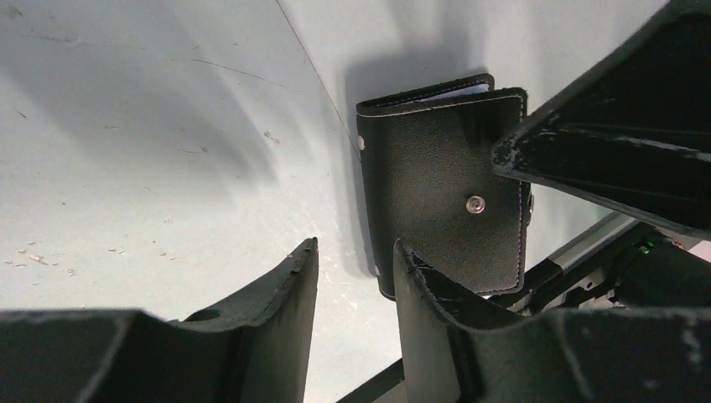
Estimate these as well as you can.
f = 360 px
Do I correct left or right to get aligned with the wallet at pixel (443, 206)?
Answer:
Right.
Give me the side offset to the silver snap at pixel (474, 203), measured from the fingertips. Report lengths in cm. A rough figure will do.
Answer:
Right by 6 cm.
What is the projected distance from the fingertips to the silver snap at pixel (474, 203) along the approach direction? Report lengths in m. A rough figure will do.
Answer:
0.03 m.
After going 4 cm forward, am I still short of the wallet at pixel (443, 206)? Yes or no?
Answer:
No.
